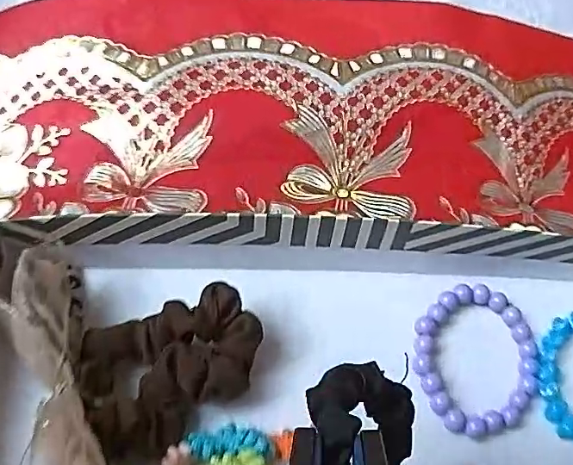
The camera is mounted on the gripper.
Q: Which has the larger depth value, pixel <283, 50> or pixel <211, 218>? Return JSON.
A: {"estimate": "pixel <283, 50>"}
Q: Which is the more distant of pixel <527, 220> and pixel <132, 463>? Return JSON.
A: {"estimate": "pixel <527, 220>"}
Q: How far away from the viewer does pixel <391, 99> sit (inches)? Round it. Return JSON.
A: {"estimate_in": 11}
